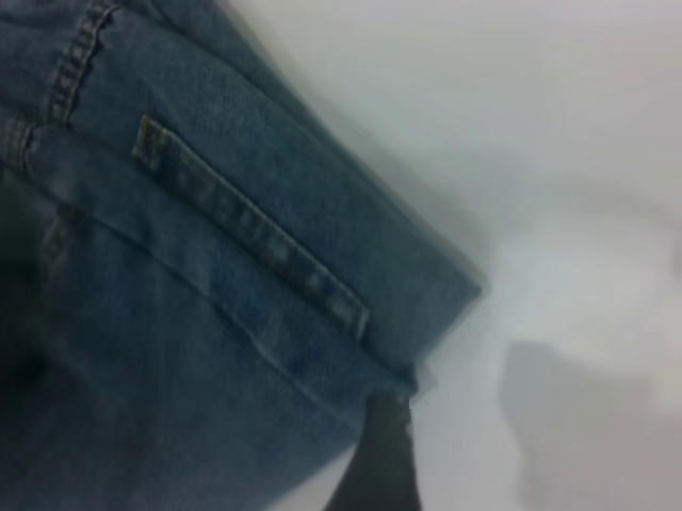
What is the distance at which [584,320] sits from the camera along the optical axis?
0.696 ft

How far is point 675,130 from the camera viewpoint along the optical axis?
205mm

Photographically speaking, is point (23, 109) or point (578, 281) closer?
point (578, 281)

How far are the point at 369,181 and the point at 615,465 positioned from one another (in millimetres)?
127

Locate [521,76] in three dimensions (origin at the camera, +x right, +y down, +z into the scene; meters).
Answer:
(0.064, -0.064, 0.226)

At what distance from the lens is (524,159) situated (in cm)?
22.3

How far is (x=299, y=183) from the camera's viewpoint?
24.7cm

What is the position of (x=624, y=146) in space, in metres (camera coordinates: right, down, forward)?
(0.093, -0.037, 0.211)

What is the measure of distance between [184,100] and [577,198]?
0.157 meters

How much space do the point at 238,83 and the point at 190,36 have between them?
3.4 centimetres

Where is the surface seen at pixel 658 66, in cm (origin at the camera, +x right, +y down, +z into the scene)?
(10.3, -6.2, 20.8)

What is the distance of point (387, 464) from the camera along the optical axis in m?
0.097

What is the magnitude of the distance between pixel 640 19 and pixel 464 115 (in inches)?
2.47

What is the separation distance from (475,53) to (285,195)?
0.283ft

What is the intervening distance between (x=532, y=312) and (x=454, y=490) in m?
0.067

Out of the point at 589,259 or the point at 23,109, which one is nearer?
the point at 589,259

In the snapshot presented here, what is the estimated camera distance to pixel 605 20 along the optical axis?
0.709ft

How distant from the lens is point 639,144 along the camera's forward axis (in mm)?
209

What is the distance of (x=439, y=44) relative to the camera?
0.783 ft

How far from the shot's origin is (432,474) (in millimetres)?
229
